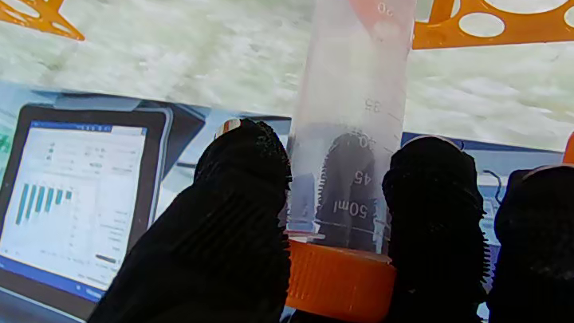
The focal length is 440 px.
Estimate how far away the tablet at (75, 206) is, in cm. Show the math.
Actual size ≈ 37.2 cm
Opposite edges: (50, 307), (99, 111)
Size in the image = √((99 − 50)² + (307 − 111)²) = 202 px
Depth = focal length × actual size ÷ size in the image = 440 × 37.2 ÷ 202 = 81.0 cm
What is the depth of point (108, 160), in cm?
81.2
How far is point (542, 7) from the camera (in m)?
0.215
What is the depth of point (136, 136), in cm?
80.7
